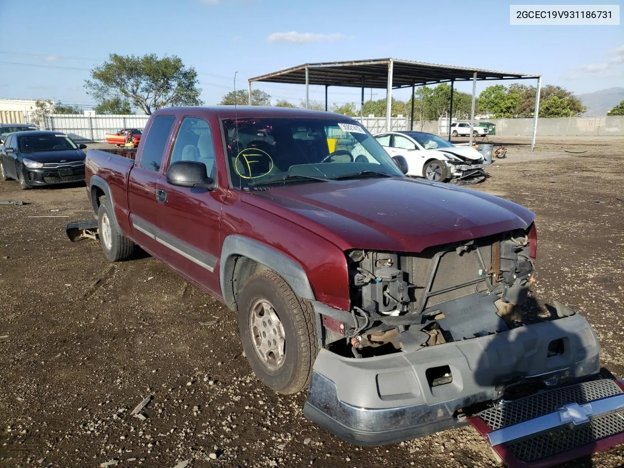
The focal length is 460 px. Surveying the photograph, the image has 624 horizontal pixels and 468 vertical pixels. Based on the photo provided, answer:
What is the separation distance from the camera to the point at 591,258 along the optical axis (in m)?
6.11

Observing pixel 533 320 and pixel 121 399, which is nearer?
pixel 121 399

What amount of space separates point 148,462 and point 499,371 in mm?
1963

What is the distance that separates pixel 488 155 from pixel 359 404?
15.7 m

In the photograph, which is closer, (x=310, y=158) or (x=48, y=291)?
(x=310, y=158)

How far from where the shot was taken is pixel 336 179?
3.59 m

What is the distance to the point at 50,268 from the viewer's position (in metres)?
5.82

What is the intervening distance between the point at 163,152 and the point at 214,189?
112 cm

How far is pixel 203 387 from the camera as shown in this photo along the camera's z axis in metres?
3.23

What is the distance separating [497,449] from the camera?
2.32m

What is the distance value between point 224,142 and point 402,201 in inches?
57.1

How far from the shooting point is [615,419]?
257 cm

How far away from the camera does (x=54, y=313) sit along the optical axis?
14.6ft

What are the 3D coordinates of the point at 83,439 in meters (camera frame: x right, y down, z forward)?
(-1.34, 1.20, 2.70)

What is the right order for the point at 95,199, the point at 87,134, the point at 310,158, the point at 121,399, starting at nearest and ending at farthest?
the point at 121,399
the point at 310,158
the point at 95,199
the point at 87,134

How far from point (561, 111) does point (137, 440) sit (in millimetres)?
71086

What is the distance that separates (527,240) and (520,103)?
246ft

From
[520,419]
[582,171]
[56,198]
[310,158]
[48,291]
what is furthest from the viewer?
[582,171]

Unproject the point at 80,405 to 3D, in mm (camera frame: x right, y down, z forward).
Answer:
(-1518, 1125, 3016)

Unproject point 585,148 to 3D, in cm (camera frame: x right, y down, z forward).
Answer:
(1734, -540, 2923)

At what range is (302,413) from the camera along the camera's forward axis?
2.95 metres

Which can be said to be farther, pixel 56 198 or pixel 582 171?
pixel 582 171

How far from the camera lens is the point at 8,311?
4.50 m
